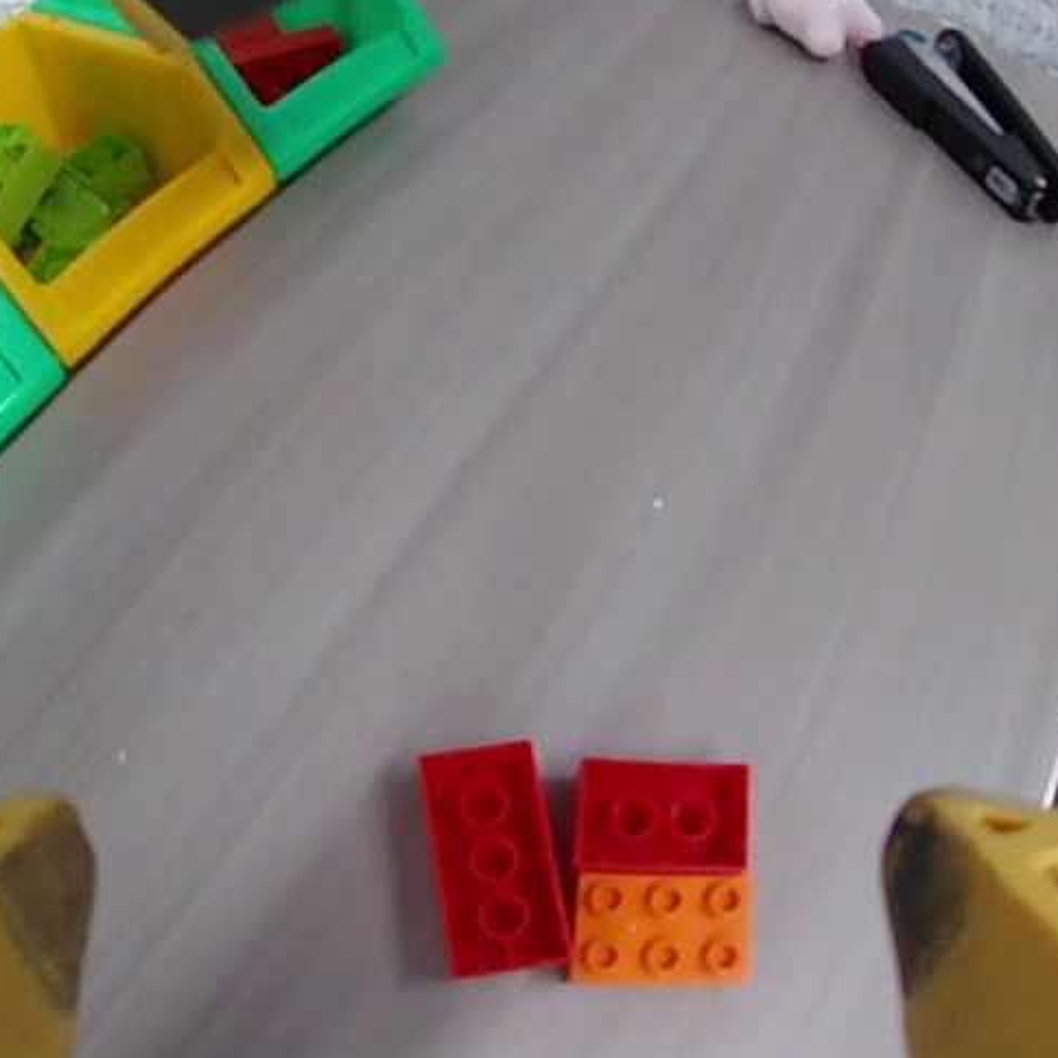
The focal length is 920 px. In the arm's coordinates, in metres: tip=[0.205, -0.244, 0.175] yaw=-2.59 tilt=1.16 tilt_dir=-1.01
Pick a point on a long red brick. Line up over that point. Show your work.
Long red brick: at (495, 857)
Going straight down, the gripper lands at: (483, 966)
Offset right in the picture ~ 0.004 m
Offset up in the picture ~ 0.031 m
Picture right, in the arm's axes = (cos(yaw), sin(yaw)) = (cos(-2.59), sin(-2.59)) = (-0.852, -0.524)
Picture up, in the arm's axes = (-sin(yaw), cos(yaw)) = (0.524, -0.852)
Move = offset right * picture right + offset up * picture up = 0.004 * (-0.852, -0.524) + 0.031 * (0.524, -0.852) = (0.013, -0.029) m
New position = tip + move = (0.205, -0.244) + (0.013, -0.029) = (0.218, -0.273) m
Length of the move = sqrt(0.013**2 + (-0.029)**2) = 0.032 m
Lined up already (within 0.02 m)? 0.032 >= 0.02, so no
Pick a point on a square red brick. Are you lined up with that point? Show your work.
Square red brick: at (661, 812)
Going straight down, the gripper lands at: (483, 966)
Offset right in the picture ~ 0.049 m
Offset up in the picture ~ 0.041 m
Picture right, in the arm's axes = (cos(yaw), sin(yaw)) = (cos(-2.59), sin(-2.59)) = (-0.852, -0.524)
Picture up, in the arm's axes = (-sin(yaw), cos(yaw)) = (0.524, -0.852)
Move = offset right * picture right + offset up * picture up = 0.049 * (-0.852, -0.524) + 0.041 * (0.524, -0.852) = (-0.020, -0.061) m
New position = tip + move = (0.205, -0.244) + (-0.020, -0.061) = (0.185, -0.305) m
Length of the move = sqrt((-0.020)**2 + (-0.061)**2) = 0.064 m
Lined up (within 0.02 m)? 0.064 >= 0.02, so no
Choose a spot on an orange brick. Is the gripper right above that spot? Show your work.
Orange brick: at (661, 930)
Going straight down, the gripper lands at: (483, 966)
Offset right in the picture ~ 0.047 m
Offset up in the picture ~ 0.008 m
Picture right, in the arm's axes = (cos(yaw), sin(yaw)) = (cos(-2.59), sin(-2.59)) = (-0.852, -0.524)
Picture up, in the arm's axes = (-sin(yaw), cos(yaw)) = (0.524, -0.852)
Move = offset right * picture right + offset up * picture up = 0.047 * (-0.852, -0.524) + 0.008 * (0.524, -0.852) = (-0.036, -0.031) m
New position = tip + move = (0.205, -0.244) + (-0.036, -0.031) = (0.169, -0.275) m
Length of the move = sqrt((-0.036)**2 + (-0.031)**2) = 0.048 m
Lined up (within 0.02 m)? 0.048 >= 0.02, so no
